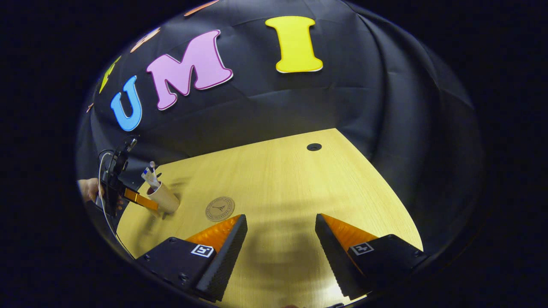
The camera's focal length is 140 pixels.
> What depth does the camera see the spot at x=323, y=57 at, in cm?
Somewhere near 33.8 cm.
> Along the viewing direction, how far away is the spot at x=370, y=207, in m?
Its depth is about 0.219 m.
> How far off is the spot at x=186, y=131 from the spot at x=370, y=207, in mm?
Roughly 728 mm.
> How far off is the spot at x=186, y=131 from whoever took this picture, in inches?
About 21.0 in from the camera.
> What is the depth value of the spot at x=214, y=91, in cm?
41.9 cm from the camera.
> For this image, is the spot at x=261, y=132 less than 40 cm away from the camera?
Nope.
